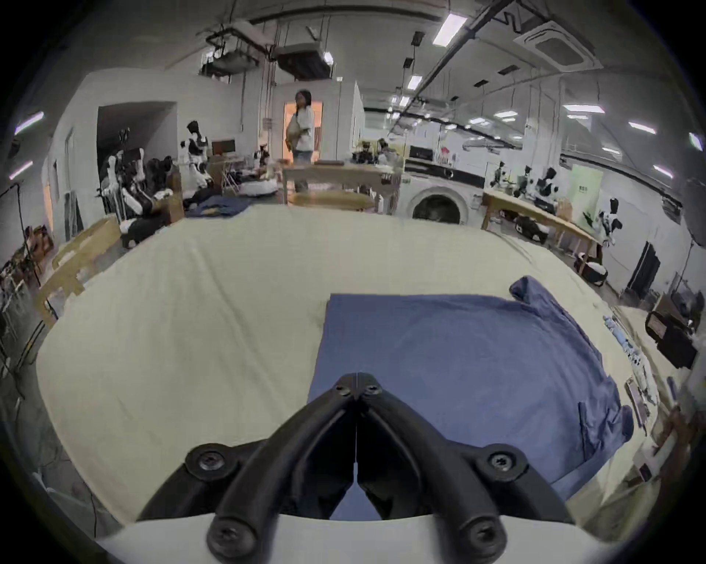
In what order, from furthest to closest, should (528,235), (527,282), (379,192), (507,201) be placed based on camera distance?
(528,235) > (379,192) > (507,201) > (527,282)

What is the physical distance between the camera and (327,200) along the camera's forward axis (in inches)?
64.11

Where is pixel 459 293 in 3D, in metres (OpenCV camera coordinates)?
(0.241, 0.024, 0.436)

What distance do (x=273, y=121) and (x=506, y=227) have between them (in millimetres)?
6628

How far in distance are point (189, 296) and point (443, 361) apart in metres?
0.475

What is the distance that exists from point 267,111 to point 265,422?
6798 mm

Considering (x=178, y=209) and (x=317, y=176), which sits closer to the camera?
(x=317, y=176)

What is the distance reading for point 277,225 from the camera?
0.679 meters

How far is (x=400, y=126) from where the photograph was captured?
572.3 cm

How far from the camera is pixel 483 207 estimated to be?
1255 mm

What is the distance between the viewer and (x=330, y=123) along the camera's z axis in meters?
4.735

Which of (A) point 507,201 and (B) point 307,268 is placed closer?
(B) point 307,268

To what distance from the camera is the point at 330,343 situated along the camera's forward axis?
0.969 feet

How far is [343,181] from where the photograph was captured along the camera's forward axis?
1.349 m

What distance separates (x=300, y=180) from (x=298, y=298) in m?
1.307

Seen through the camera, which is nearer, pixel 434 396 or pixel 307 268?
pixel 434 396

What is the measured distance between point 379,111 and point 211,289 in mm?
8039

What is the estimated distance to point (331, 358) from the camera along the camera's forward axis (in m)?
0.276

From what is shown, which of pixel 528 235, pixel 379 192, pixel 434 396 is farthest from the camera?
pixel 528 235

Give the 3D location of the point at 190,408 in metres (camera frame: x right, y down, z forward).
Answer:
(-0.204, 0.158, 0.178)

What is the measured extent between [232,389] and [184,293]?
0.839 feet

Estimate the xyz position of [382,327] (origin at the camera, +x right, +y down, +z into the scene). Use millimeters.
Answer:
(48, 74, 334)

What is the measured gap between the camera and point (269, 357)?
0.865 ft
